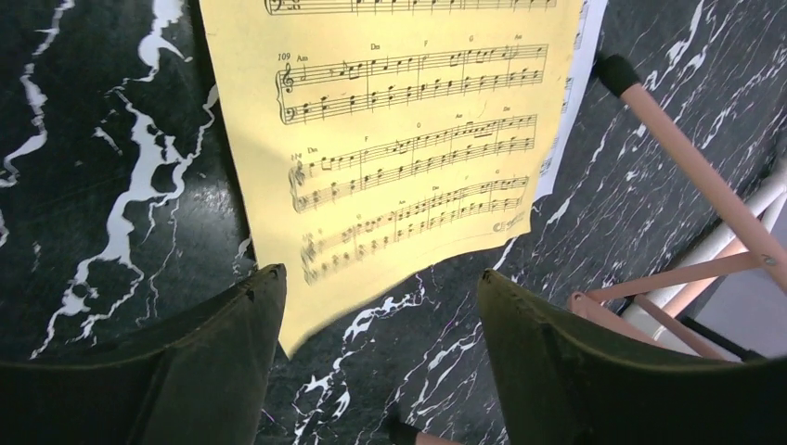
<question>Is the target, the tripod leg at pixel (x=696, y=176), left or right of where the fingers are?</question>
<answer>right</answer>
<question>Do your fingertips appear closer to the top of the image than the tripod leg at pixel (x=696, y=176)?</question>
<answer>no</answer>
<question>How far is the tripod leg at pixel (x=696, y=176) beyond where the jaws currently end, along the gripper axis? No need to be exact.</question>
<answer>10 cm</answer>
